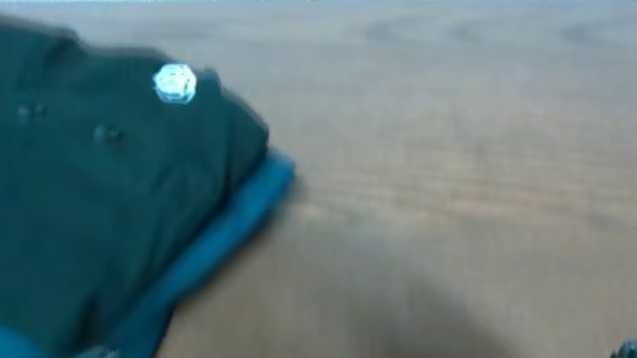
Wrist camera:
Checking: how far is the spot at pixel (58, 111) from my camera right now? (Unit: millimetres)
Around 267 mm.
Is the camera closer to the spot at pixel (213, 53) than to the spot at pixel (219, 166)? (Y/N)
N.
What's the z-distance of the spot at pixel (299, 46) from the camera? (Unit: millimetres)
Around 502 mm.
